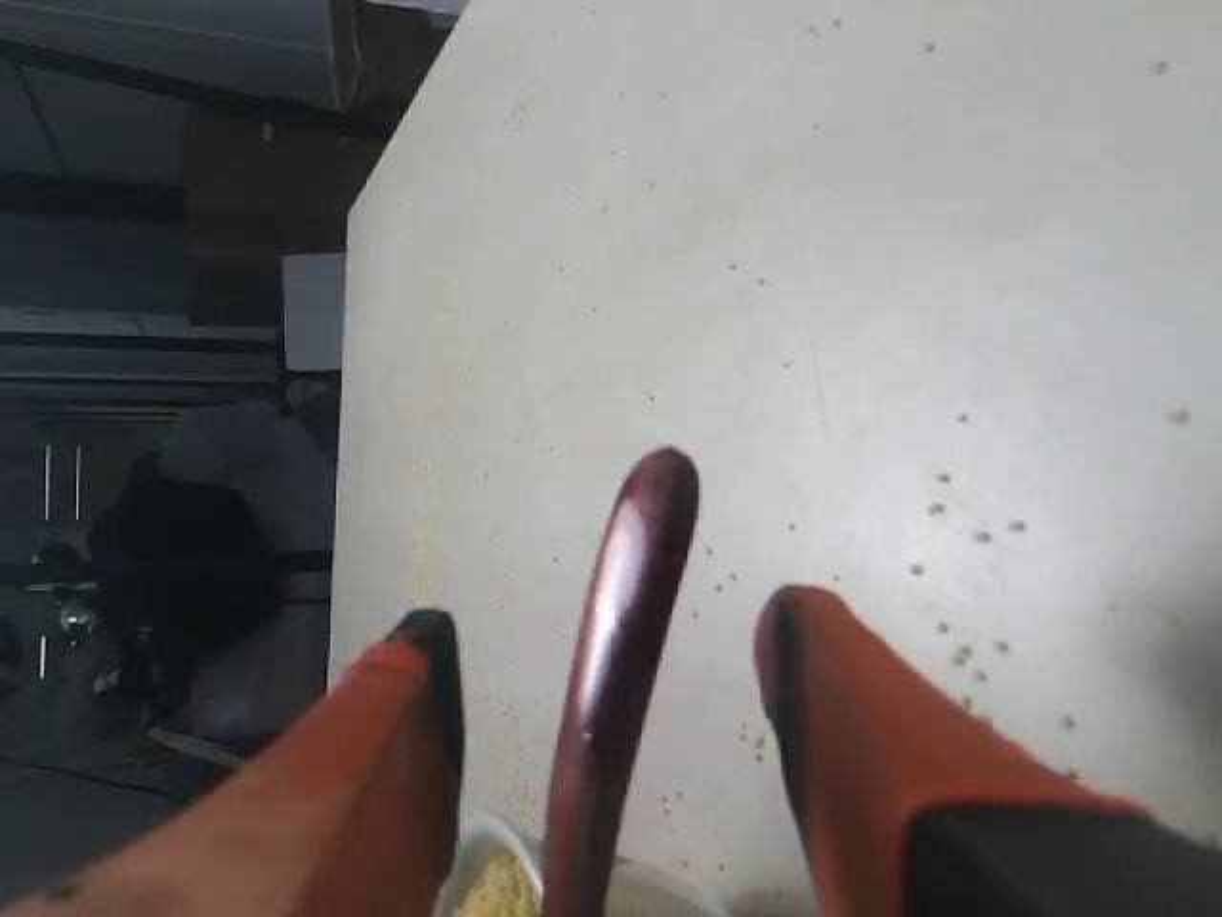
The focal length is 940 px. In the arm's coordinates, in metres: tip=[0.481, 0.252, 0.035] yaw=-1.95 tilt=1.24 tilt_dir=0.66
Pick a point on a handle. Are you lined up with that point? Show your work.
Handle: at (638, 533)
Spot straight below the gripper: (620, 683)
Gap right in the image: about 0.007 m
Gap up in the image: about 0.019 m
Image right, in the arm's axes = (cos(yaw), sin(yaw)) = (cos(-1.95), sin(-1.95)) = (-0.370, -0.929)
Image up, in the arm's axes = (-sin(yaw), cos(yaw)) = (0.929, -0.370)
Move = gap right * image right + gap up * image up = 0.007 * (-0.370, -0.929) + 0.019 * (0.929, -0.370) = (0.015, -0.014) m
Target = tip + move = (0.481, 0.252) + (0.015, -0.014) = (0.496, 0.238) m
Distance to move = sqrt(0.015^2 + (-0.014)^2) = 0.021 m
Lined up (within 0.02 m)? 0.021 >= 0.02, so no
